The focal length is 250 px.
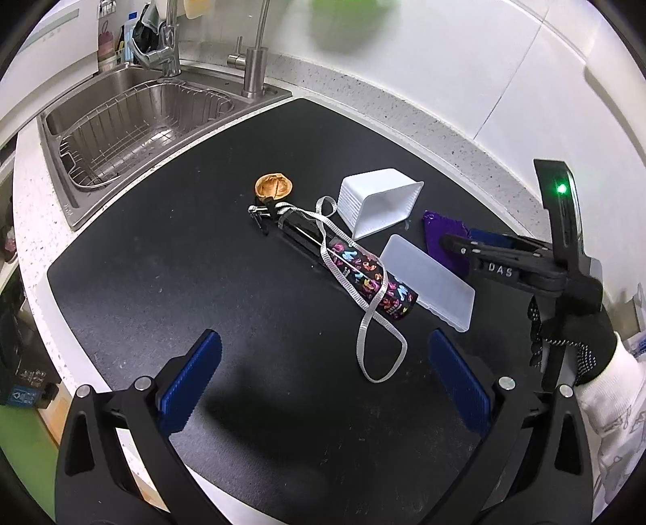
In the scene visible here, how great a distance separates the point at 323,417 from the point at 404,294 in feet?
0.353

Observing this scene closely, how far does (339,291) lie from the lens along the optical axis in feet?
0.639

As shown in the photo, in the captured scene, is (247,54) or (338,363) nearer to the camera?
(338,363)

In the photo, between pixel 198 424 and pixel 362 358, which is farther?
pixel 362 358

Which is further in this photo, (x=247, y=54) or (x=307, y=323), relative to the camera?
(x=247, y=54)

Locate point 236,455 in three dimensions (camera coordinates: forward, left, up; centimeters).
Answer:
(11.6, 5.5, -12.5)

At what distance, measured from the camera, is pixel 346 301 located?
192 millimetres

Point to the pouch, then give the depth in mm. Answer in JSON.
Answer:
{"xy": [438, 228], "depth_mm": 249}

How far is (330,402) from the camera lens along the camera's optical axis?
149 millimetres

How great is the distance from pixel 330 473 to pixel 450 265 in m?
0.217

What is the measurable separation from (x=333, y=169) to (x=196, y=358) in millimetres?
246

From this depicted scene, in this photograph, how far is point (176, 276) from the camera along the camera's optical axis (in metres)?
0.168

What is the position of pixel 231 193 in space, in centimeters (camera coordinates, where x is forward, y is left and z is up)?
(22.0, 8.7, 6.5)

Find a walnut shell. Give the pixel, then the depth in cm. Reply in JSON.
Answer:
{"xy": [273, 187], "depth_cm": 21.8}

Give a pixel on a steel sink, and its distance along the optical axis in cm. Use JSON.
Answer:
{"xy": [133, 117], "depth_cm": 36.7}

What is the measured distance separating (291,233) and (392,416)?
0.165 metres

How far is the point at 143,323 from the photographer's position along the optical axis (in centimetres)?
14.2

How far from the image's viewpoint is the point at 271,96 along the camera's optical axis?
34.2 cm

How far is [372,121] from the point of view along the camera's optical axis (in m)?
0.372

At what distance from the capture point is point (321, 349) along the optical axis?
0.550 ft

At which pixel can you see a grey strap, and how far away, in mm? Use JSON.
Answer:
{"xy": [351, 267], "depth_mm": 184}

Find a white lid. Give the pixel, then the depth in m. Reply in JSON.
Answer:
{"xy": [428, 279], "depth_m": 0.213}
